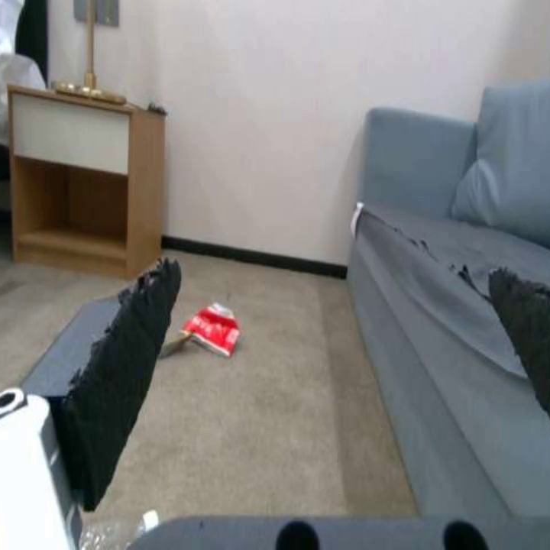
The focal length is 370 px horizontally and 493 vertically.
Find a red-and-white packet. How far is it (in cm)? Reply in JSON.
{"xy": [212, 331], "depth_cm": 100.6}
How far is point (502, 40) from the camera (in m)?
1.50
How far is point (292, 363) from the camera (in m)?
1.00
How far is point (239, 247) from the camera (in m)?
1.67
